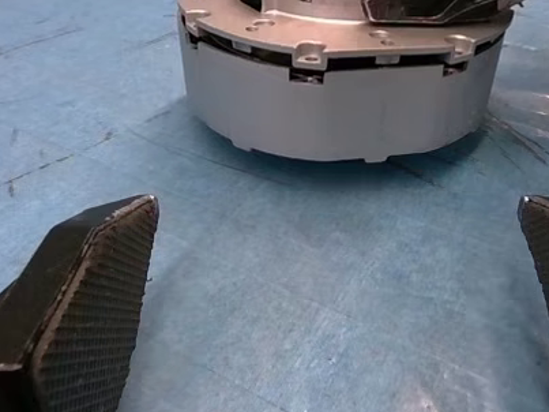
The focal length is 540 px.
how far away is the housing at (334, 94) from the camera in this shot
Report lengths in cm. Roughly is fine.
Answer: 12cm
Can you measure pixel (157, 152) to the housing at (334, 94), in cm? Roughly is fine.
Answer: 6cm
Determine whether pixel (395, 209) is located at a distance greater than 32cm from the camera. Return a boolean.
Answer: false
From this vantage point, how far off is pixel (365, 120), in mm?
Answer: 122mm
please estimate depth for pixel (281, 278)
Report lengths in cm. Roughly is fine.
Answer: 12cm
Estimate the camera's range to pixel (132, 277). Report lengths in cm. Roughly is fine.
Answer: 9cm
